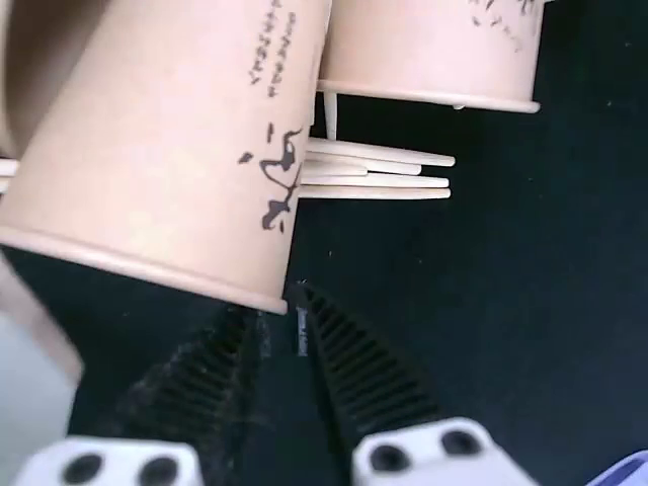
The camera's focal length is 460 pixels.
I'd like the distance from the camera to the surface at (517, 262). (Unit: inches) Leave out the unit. 9.9
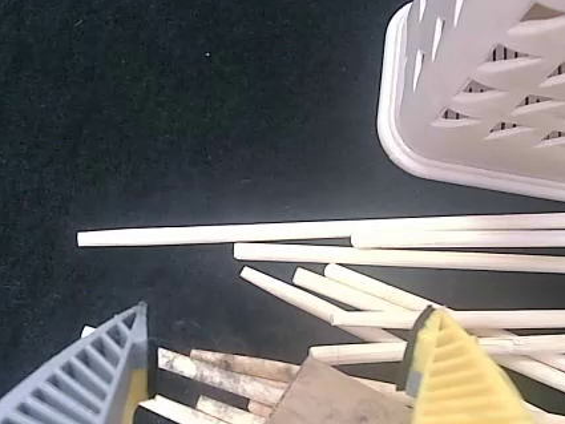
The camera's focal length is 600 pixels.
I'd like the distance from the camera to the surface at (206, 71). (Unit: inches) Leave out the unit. 8.7
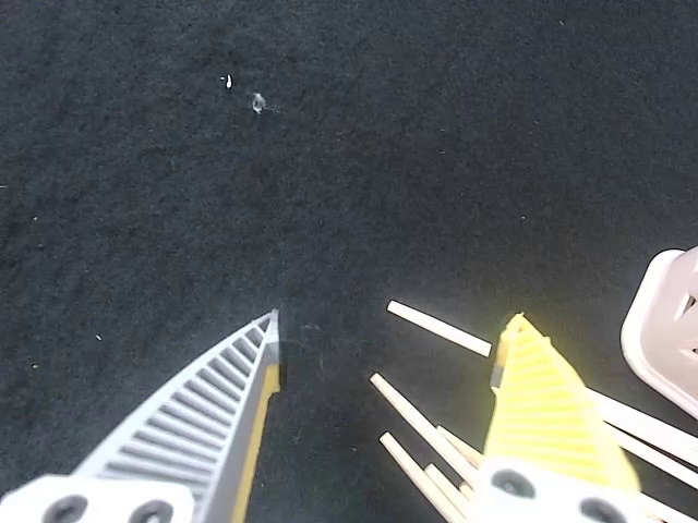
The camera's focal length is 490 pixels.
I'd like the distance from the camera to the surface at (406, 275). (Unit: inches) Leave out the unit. 8.4
